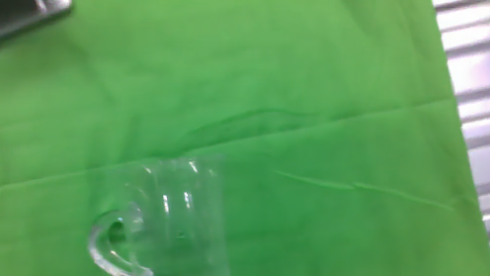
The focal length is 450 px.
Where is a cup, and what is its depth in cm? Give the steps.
Position in the image: (157, 247)
Endpoints: (88, 247), (222, 233)
Apparent size = √((222 - 88)² + (247 - 233)²) = 135 px
Real size ≈ 11.3 cm
Depth = focal length × real size / apparent size = 450 × 11.3 / 135 = 37.7 cm
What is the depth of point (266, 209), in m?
0.371
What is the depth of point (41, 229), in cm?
37.5
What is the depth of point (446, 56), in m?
0.364
